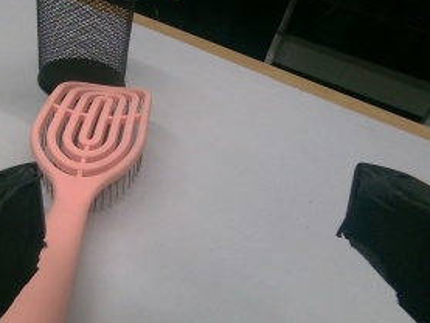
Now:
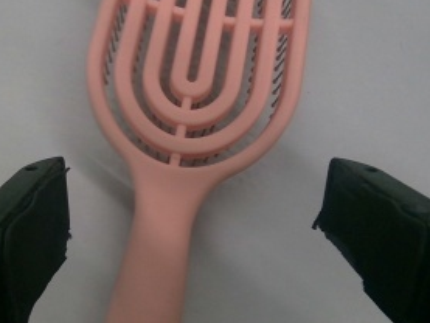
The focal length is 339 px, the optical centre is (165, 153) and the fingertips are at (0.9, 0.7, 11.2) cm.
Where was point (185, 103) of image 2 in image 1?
[85, 148]
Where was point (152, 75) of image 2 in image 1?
[68, 137]
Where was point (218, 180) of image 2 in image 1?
[103, 183]
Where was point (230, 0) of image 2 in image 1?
[111, 110]
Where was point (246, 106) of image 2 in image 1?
[119, 148]
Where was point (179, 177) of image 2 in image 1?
[81, 182]
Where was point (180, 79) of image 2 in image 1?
[83, 138]
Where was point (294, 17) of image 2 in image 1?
[141, 112]
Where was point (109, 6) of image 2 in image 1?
[44, 108]
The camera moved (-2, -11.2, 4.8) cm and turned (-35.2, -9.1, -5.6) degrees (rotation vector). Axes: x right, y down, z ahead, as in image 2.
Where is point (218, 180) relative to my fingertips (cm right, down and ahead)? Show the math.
Same point in image 1: (103, 183)
Lens distortion: small
With the camera's turn undone = (103, 183) rotated by (35.2, 9.1, 5.6) degrees = (162, -47)
Shift in y = -47 − 180 = -227 px
Pixels from centre = -47 − 153 = -200 px
Depth = (focal length × move down − pixels from centre × move ahead) / shift = (339 × (-11.2) − (-200) × 4.8) / (-227) = (-3796.8 − (-960)) / (-227) = -2836.8 / (-227) = 12.5 cm
Right of the camera = (x − centre x) × depth / focal length = (218 − 165) × 12.5 / 339 = 2.0 cm
Down from the camera = (y − centre y) × depth / focal length = (180 − 153) × 12.5 / 339 = 1.0 cm
From the fingertips = (right, down, depth) − fingertips = (2.0, 1.0, 12.5) − (0.9, 0.7, 11.2) = (1.1, 0.3, 1.3) cm
Between the fingers? maybe
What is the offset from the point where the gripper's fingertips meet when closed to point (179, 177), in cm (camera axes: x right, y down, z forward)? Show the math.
Same point in image 1: (81, 182)
Lens distortion: small
With the camera's turn undone = (81, 182) rotated by (35.2, 9.1, 5.6) degrees = (138, -50)
Shift in y = -50 − 177 = -227 px
Pixels from centre = -50 − 153 = -203 px
Depth = (focal length × move down − pixels from centre × move ahead) / shift = (339 × (-11.2) − (-203) × 4.8) / (-227) = (-3796.8 − (-974.4)) / (-227) = -2822.4 / (-227) = 12.4 cm
Right of the camera = (x − centre x) × depth / focal length = (179 − 165) × 12.4 / 339 = 0.5 cm
Down from the camera = (y − centre y) × depth / focal length = (177 − 153) × 12.4 / 339 = 0.9 cm
From the fingertips = (right, down, depth) − fingertips = (0.5, 0.9, 12.4) − (0.9, 0.7, 11.2) = (-0.4, 0.2, 1.2) cm
Between the fingers? maybe
